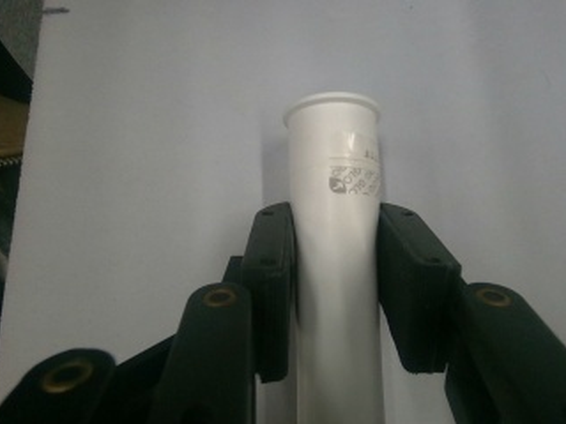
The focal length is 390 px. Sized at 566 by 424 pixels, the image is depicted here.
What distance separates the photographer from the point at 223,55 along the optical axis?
0.413ft

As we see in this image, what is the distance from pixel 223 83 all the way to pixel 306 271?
2.80 inches

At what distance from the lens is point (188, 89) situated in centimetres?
12.4

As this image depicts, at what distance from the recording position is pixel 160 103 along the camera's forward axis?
12.3cm

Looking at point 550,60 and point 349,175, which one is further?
point 550,60

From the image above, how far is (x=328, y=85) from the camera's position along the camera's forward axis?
4.85 inches

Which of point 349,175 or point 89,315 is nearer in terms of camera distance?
point 349,175

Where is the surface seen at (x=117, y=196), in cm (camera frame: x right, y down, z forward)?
(-5.0, -0.5, 11.7)

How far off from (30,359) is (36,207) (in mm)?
44

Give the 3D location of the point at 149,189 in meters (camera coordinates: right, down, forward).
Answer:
(-0.040, -0.007, 0.117)

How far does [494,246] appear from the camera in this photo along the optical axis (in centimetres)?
11.2

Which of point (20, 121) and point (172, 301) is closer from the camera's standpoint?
point (172, 301)

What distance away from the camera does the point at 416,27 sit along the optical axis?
0.127m

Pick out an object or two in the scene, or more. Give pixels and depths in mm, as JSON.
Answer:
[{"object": "white plastic tube", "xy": [335, 230], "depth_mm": 85}]

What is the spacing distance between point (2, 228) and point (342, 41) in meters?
0.170

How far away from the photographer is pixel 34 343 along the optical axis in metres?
0.109

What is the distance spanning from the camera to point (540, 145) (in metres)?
0.118

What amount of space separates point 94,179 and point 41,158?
0.019m
